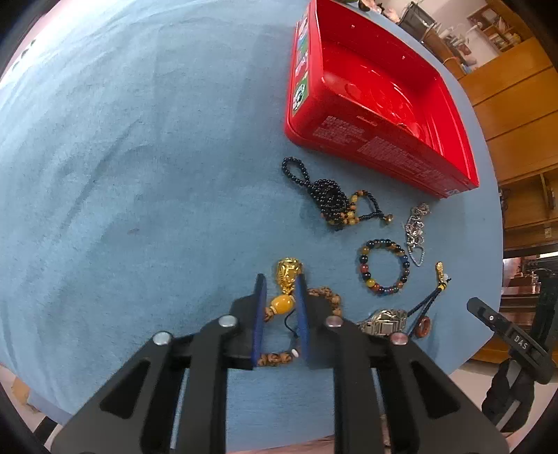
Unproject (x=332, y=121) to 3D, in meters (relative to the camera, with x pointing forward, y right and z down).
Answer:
(0.133, 0.036, -0.075)

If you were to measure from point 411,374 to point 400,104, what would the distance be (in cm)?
33.2

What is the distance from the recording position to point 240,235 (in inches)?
5.80

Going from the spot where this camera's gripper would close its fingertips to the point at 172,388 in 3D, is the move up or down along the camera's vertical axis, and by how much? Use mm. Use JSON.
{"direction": "down", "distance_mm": 20}

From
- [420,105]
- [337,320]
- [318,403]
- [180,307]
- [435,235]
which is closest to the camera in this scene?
[337,320]

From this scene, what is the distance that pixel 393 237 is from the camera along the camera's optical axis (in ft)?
0.646

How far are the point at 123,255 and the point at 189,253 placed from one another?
4.9 centimetres

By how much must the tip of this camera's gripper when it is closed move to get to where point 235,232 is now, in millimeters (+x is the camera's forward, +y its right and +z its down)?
(16, -31, -33)

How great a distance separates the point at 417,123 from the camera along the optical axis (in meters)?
0.249

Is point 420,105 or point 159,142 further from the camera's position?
point 420,105

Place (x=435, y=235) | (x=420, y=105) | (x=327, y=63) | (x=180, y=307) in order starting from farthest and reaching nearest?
(x=420, y=105), (x=435, y=235), (x=327, y=63), (x=180, y=307)

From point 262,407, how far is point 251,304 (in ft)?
0.402

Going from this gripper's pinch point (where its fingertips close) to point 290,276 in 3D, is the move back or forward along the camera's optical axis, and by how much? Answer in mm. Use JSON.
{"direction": "forward", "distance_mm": 20}

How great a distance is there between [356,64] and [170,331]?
0.369 metres

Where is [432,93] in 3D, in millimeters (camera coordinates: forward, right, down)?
(242, 261, -234)

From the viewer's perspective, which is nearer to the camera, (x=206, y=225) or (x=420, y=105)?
(x=206, y=225)

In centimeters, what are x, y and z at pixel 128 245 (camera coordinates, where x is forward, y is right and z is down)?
(12.0, -10.4, 1.1)

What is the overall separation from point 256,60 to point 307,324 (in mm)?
233

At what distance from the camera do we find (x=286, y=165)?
16.2 centimetres

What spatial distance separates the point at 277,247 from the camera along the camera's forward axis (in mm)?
155

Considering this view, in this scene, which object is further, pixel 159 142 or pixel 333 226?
pixel 333 226

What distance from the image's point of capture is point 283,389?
5.58 inches

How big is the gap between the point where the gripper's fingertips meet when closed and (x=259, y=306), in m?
0.041

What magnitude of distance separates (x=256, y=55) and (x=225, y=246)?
7.80 inches

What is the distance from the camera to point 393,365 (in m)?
0.055

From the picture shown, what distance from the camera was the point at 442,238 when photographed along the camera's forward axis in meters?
0.233

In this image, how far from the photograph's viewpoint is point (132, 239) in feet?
0.398
